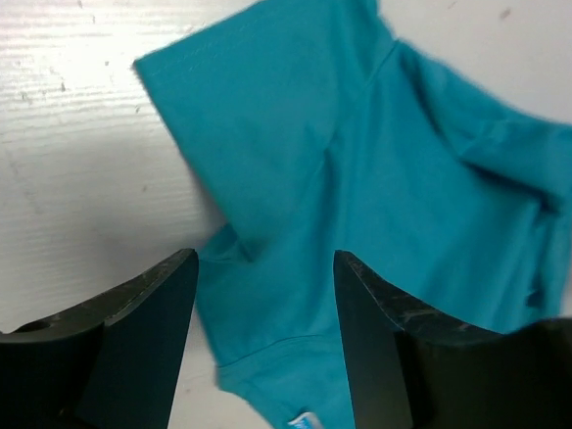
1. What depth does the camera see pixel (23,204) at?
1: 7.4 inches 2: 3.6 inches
1
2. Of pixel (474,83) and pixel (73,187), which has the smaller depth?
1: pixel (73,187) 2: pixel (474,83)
1
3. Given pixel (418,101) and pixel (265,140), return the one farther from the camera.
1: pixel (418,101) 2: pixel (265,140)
1
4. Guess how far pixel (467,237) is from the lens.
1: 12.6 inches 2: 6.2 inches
1
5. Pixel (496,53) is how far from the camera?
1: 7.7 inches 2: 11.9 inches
2
